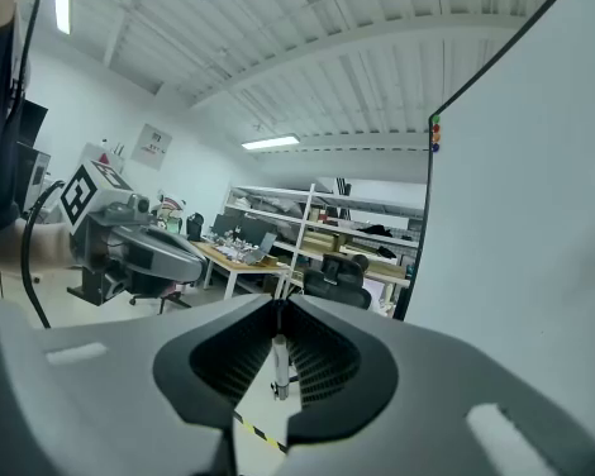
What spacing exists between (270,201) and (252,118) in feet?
6.453

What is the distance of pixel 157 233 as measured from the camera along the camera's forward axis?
19.9 cm

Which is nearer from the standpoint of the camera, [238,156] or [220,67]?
[220,67]

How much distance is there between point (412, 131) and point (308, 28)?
1.835 m

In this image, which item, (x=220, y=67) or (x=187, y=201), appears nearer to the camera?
(x=220, y=67)

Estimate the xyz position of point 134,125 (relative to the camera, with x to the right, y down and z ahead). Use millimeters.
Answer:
(-2306, -1498, 1816)

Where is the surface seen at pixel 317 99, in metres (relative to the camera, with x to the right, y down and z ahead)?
(0.277, -1.705, 1.967)

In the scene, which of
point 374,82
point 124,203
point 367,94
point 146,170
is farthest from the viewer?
point 146,170

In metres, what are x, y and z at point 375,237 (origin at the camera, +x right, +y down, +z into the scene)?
(0.906, 0.009, 2.164)

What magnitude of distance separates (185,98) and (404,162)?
370.1 centimetres

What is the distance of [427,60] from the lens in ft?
3.329

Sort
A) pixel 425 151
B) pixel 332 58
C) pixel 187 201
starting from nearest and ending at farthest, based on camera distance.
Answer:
pixel 332 58 → pixel 425 151 → pixel 187 201

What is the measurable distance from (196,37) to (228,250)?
100.24 inches

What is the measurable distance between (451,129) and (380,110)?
2.000 m

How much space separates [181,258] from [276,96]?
2.653m

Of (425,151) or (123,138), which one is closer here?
(123,138)

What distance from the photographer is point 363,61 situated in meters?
1.241

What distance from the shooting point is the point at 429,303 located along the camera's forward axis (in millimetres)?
439

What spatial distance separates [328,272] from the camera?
1251 millimetres

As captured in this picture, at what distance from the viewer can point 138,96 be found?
1717mm

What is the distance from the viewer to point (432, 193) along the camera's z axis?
500 millimetres

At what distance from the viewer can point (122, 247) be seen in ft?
0.483

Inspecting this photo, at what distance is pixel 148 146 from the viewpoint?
205.2 cm
